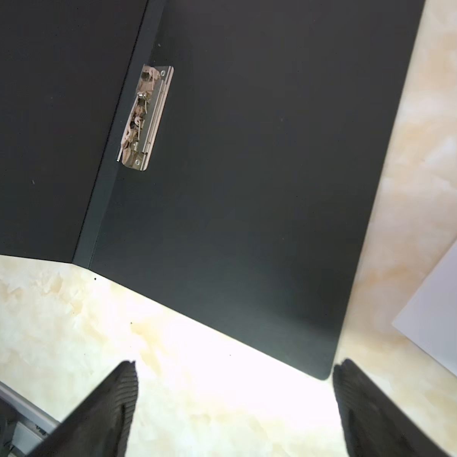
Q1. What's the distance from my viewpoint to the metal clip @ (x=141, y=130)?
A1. 25.2 centimetres.

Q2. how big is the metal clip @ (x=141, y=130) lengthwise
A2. 9.9 centimetres.

